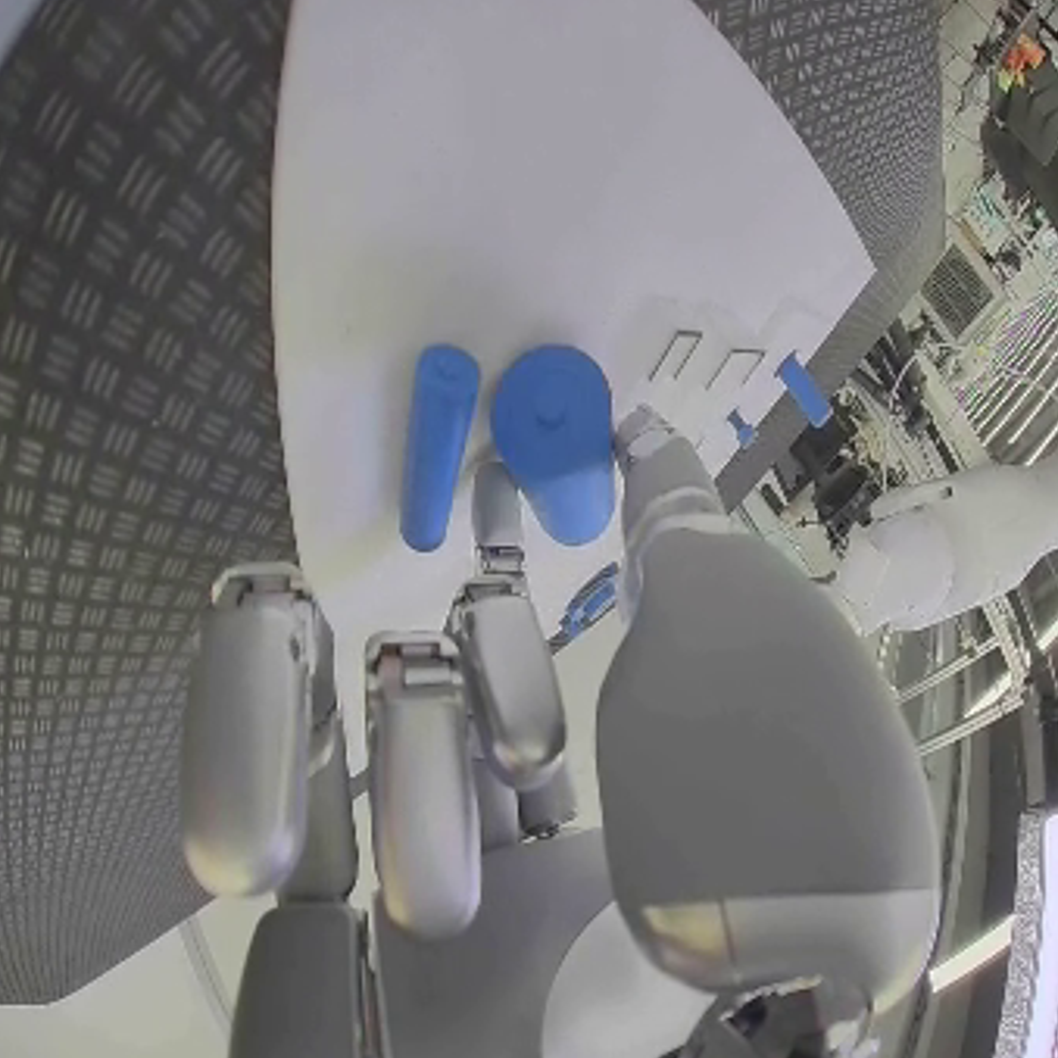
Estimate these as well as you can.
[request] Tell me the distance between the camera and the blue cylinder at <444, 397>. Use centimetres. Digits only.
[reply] 8.2
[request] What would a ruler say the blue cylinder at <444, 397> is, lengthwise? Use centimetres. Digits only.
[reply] 4.8
